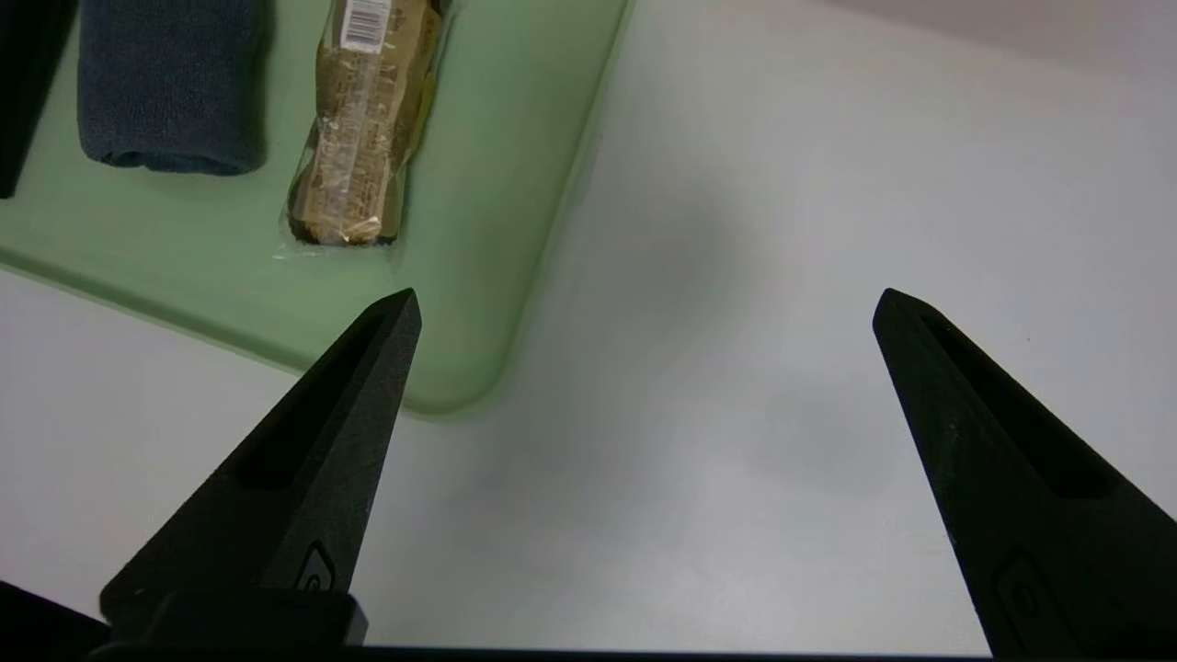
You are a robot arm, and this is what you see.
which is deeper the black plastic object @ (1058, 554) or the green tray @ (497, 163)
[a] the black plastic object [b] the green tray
[b]

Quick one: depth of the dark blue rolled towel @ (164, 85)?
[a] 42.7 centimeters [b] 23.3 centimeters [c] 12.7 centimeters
[b]

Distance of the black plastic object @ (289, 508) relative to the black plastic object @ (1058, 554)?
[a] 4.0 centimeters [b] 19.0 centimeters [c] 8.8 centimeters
[c]

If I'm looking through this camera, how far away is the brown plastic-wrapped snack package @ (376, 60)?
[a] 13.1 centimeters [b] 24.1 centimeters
[b]

